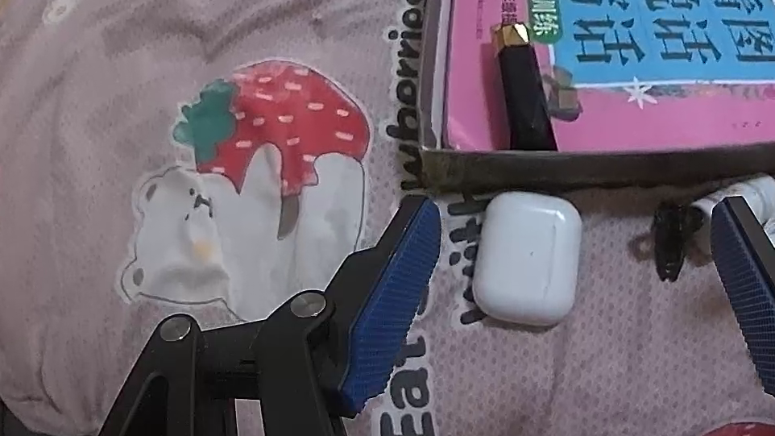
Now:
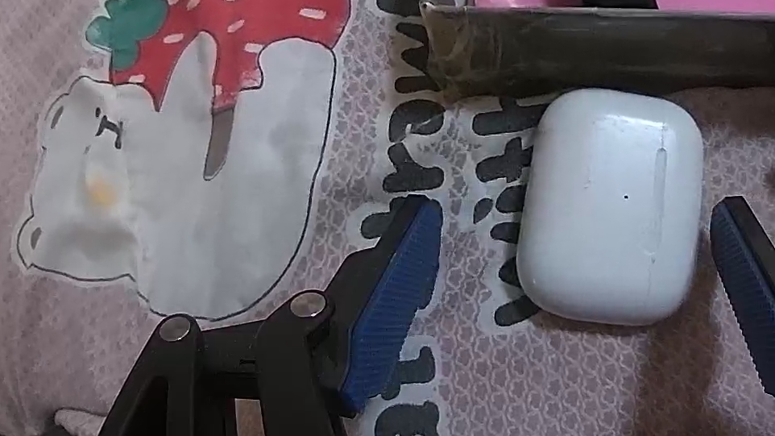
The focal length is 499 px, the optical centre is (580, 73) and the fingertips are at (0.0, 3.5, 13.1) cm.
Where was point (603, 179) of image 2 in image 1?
[520, 242]
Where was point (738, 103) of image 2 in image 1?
[611, 198]
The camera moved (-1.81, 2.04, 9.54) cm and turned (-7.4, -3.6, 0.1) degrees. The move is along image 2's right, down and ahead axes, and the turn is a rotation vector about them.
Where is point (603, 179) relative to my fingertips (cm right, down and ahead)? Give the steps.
Same point in image 1: (520, 242)
Lens distortion: too large to triangulate
Estimated depth ≈ 11.6 cm
Right of the camera = (x - centre x) · depth / focal length = (603 - 580) · 11.6 / 499 = 0.5 cm
Down from the camera = (y - centre y) · depth / focal length = (179 - 73) · 11.6 / 499 = 2.5 cm
From the fingertips = (right, down, depth) - fingertips = (0.5, 2.5, 11.6) - (0.0, 3.5, 13.1) = (0.5, -1.0, -1.5) cm
Between the fingers? maybe
